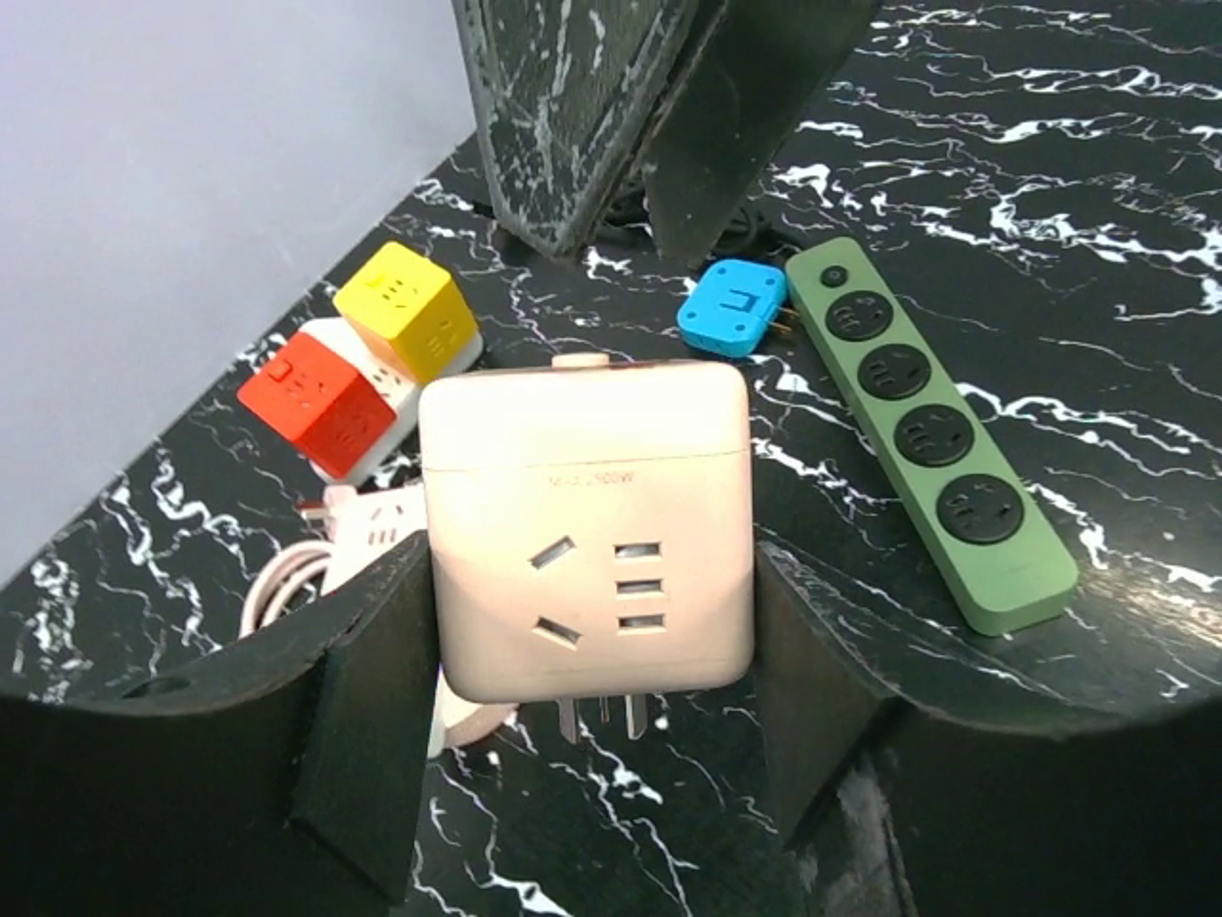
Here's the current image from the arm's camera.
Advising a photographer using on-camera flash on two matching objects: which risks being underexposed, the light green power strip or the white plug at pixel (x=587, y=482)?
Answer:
The light green power strip.
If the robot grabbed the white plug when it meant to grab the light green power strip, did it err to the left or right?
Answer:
Left.
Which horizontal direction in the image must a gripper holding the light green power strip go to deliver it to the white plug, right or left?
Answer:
Left.
